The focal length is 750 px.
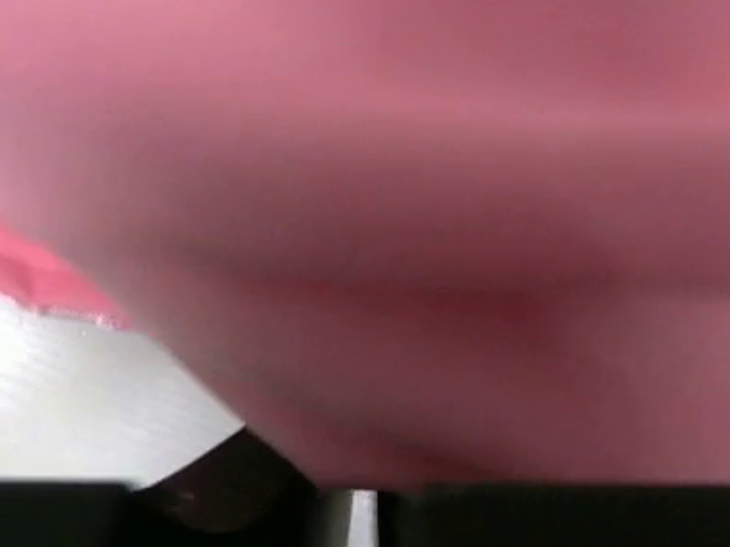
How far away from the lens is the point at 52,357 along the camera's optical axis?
0.615ft

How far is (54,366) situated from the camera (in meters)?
0.188

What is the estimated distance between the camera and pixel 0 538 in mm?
35

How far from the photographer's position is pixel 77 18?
14.1cm

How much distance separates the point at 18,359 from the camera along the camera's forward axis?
0.186 metres

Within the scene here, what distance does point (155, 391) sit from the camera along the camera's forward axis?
0.638 feet

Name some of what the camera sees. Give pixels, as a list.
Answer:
- pink pillowcase (450, 103)

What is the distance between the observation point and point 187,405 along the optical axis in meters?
0.197

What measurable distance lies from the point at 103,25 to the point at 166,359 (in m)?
0.086

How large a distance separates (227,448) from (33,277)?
10.8 centimetres

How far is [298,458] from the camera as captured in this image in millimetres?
107

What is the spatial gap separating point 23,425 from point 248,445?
121 millimetres

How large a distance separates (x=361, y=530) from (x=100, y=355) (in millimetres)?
87

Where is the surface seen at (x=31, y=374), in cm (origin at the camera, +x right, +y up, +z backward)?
(-8.2, -2.5, -18.7)

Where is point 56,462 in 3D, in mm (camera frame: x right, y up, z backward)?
(-79, -49, -194)
